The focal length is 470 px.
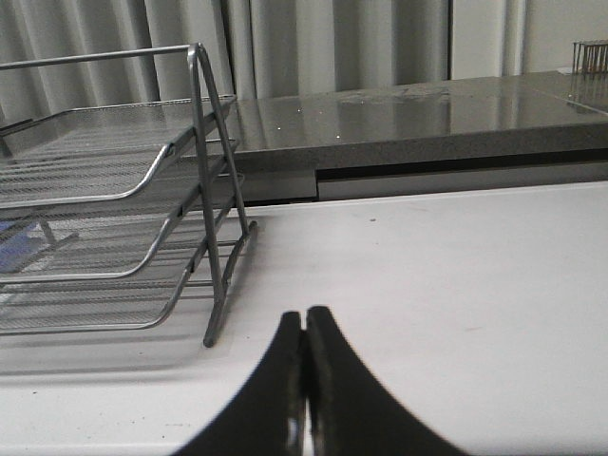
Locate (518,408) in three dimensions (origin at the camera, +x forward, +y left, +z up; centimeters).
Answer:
(34.2, -15.7, -13.8)

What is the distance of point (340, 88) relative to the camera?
50.26 inches

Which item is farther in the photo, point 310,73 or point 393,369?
point 310,73

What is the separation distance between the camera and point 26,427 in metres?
0.372

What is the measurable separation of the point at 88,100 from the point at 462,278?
1222mm

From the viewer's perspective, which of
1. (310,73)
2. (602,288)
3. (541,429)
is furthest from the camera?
(310,73)

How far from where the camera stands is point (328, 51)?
1229 mm

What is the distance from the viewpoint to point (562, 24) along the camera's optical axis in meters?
1.153

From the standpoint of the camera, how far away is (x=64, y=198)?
0.384 m

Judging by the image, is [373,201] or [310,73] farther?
[310,73]

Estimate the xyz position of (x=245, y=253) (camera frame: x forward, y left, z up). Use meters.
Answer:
(0.613, 0.073, -0.047)

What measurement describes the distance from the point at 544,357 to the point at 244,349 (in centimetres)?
25.6

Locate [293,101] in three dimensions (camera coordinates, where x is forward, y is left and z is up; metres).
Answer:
(1.177, 0.020, 0.291)

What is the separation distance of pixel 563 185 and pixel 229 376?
587mm

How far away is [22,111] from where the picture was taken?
1297 millimetres

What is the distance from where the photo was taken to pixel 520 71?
118.7 cm

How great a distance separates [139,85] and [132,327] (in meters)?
1.060

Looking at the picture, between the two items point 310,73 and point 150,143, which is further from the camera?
point 310,73

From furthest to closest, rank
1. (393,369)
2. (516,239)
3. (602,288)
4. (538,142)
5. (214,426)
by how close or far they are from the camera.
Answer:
(538,142) > (516,239) > (602,288) > (393,369) > (214,426)

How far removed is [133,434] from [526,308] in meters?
0.362

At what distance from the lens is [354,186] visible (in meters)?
0.747

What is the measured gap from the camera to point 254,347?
0.436 metres

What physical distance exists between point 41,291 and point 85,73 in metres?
0.970
